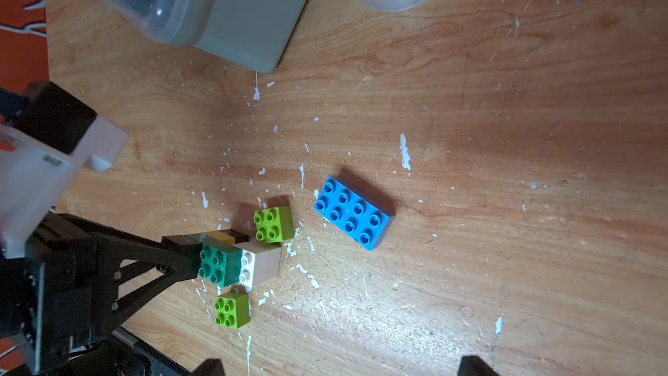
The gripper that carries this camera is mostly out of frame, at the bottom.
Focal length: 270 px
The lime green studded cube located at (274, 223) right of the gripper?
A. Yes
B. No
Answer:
B
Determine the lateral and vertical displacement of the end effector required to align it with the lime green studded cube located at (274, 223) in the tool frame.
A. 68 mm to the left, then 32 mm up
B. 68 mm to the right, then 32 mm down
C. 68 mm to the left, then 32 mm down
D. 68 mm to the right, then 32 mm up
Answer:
C
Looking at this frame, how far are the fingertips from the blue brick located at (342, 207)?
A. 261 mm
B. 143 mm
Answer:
B
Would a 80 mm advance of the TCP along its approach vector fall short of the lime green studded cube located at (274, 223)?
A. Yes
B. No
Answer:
A
